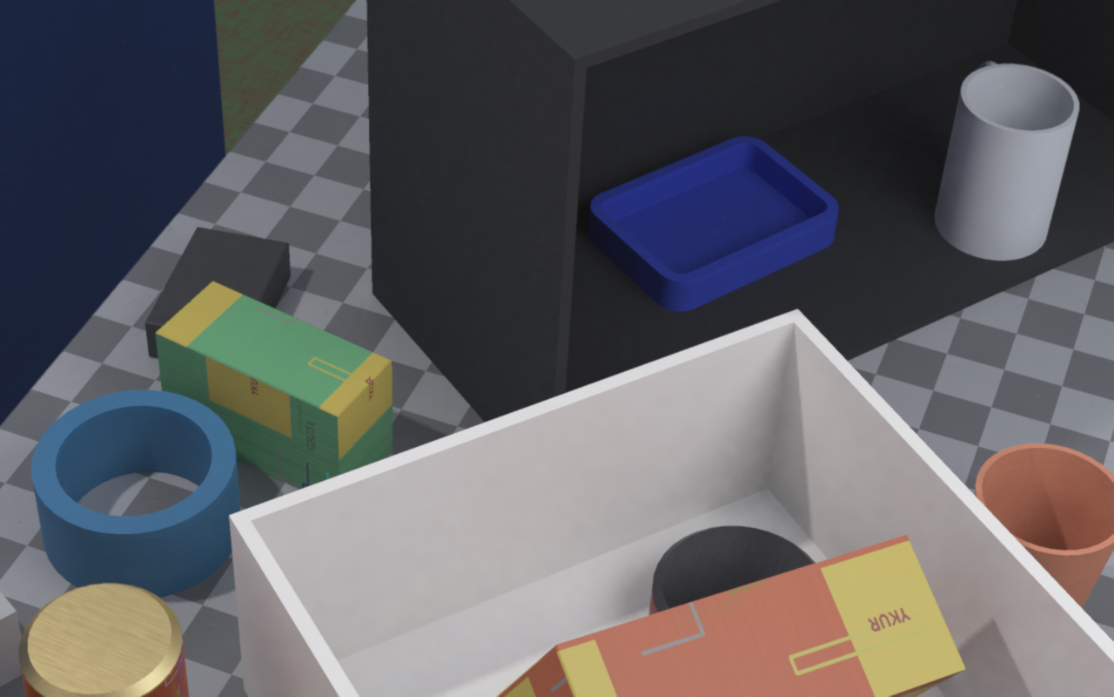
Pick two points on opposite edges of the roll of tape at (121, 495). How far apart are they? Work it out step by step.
Physical size ≈ 9.6 cm
Endpoints: (36, 502), (237, 486)
Apparent size = √((237 − 36)² + (502 − 486)²) = 202 px
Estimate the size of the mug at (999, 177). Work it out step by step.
Physical size ≈ 11.4 cm
Endpoints: (980, 257), (1028, 66)
Apparent size = √((1028 − 980)² + (257 − 66)²) = 197 px
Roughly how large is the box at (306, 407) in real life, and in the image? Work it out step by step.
Physical size ≈ 13.2 cm
Endpoints: (157, 341), (391, 445)
Apparent size = √((391 − 157)² + (445 − 341)²) = 256 px
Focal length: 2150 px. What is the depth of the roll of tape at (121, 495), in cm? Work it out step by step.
Depth = focal length × physical size / apparent size = 2150 × 9.6 / 202 = 102.2 cm
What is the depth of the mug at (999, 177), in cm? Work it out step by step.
Depth = focal length × physical size / apparent size = 2150 × 11.4 / 197 = 124.4 cm
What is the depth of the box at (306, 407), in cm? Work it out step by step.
Depth = focal length × physical size / apparent size = 2150 × 13.2 / 256 = 110.9 cm
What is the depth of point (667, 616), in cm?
88.2
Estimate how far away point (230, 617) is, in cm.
104.8
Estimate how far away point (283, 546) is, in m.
0.955
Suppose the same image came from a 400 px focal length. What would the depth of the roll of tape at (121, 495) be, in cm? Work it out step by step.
Depth = focal length × physical size / apparent size = 400 × 9.6 / 202 = 19.0 cm
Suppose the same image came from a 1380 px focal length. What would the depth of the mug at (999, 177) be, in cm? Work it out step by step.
Depth = focal length × physical size / apparent size = 1380 × 11.4 / 197 = 79.9 cm
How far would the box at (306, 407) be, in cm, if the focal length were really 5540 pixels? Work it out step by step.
Depth = focal length × physical size / apparent size = 5540 × 13.2 / 256 = 285.7 cm
